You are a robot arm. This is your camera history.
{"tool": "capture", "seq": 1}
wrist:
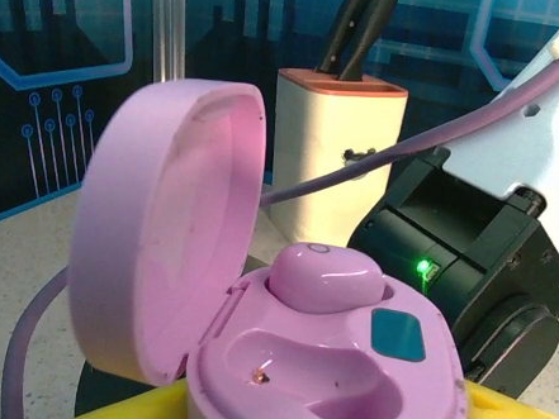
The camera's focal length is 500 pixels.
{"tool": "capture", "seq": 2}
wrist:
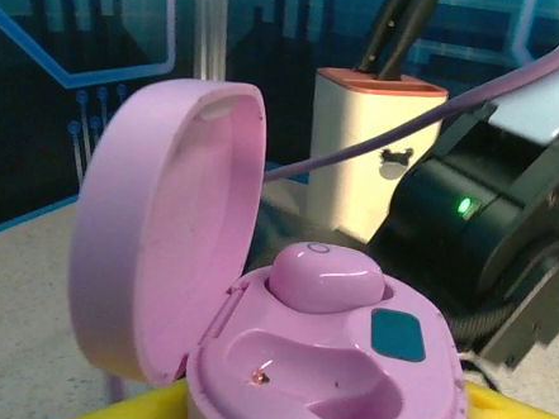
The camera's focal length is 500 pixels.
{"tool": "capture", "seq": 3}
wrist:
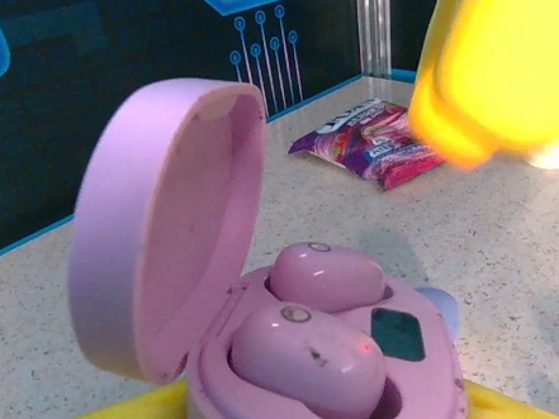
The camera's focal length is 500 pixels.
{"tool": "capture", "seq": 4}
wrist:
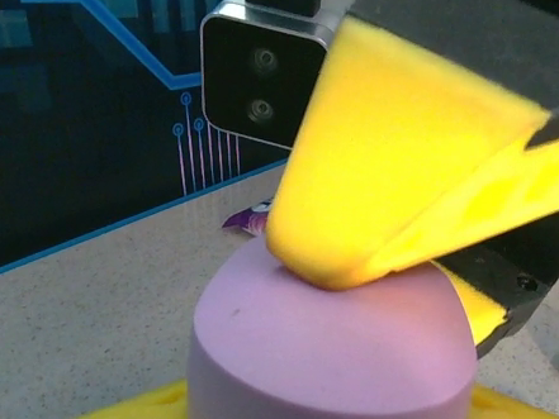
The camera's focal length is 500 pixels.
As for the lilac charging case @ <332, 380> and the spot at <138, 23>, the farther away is the spot at <138, 23>.
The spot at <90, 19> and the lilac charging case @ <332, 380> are 0.590 m apart.
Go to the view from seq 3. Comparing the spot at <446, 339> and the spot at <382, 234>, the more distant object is the spot at <382, 234>.
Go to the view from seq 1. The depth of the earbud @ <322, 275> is 0.081 m.
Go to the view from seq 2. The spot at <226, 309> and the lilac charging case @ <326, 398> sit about 0.023 m from each other.
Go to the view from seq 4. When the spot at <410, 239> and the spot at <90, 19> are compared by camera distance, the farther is the spot at <90, 19>.
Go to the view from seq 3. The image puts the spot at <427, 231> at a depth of 0.412 m.
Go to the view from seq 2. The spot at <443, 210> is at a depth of 0.191 m.
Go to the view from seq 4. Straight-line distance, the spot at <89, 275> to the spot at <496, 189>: 0.494 m.
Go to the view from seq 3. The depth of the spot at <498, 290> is 0.338 m.
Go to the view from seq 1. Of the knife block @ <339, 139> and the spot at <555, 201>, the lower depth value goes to the spot at <555, 201>.
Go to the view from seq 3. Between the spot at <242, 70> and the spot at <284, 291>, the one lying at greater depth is the spot at <242, 70>.
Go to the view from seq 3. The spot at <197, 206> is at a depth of 0.082 m.
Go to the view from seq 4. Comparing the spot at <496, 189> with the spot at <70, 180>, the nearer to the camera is the spot at <496, 189>.
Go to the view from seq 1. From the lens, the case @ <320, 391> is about 0.068 m away.
